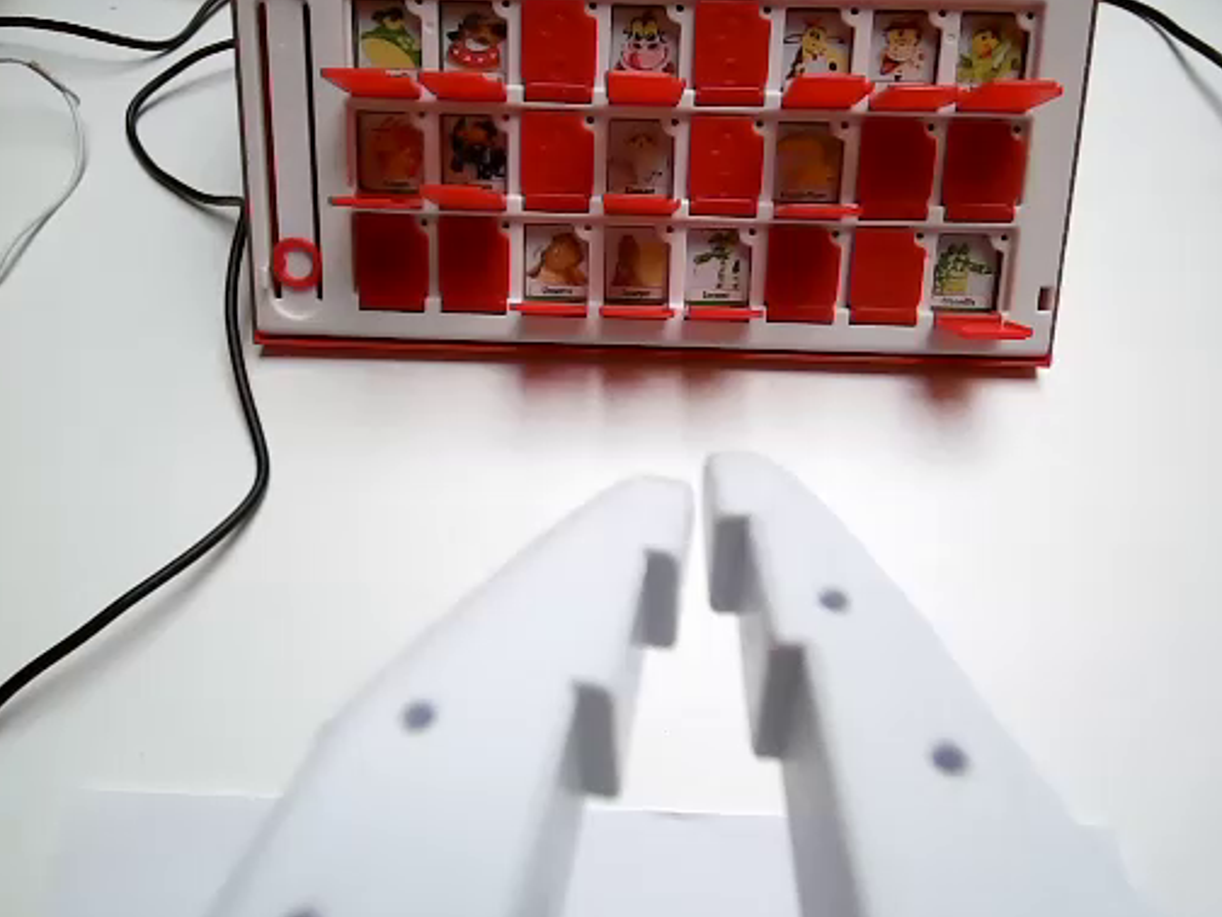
Does the eighth at column 968, row 272 have a width larger than 4 centimeters? Write 1 for yes and 0 for no.
0

Can you tell me which is farther away, the white sheet at column 144, row 864 or the red flap board at column 653, row 343?
the red flap board

The white sheet at column 144, row 864 and the red flap board at column 653, row 343: distance?
22.9 centimeters

